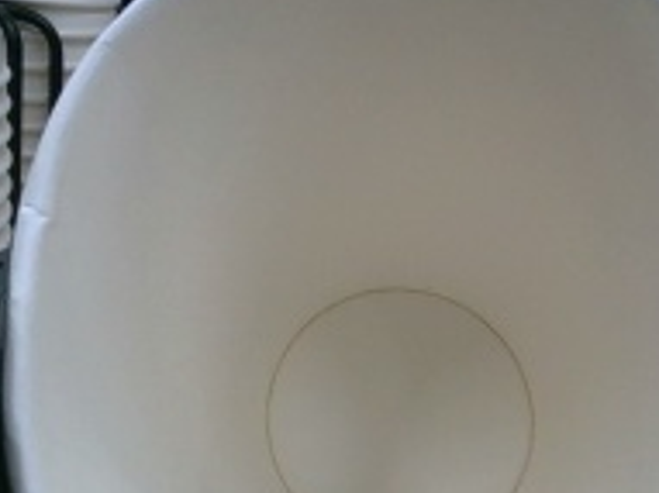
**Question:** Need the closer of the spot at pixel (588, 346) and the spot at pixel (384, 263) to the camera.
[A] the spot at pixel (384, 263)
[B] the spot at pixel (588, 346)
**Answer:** [B]

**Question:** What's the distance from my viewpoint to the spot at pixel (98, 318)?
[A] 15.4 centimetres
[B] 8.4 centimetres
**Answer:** [B]

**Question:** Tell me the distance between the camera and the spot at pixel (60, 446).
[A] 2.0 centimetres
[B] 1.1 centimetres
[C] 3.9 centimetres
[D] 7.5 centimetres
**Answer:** [D]

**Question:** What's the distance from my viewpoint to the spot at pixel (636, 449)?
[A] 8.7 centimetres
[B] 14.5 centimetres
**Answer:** [A]

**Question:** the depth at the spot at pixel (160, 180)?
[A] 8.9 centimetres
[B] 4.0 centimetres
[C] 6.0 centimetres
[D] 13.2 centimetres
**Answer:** [A]

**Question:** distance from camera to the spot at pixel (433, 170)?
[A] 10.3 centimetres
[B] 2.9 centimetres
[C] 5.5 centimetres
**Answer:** [A]

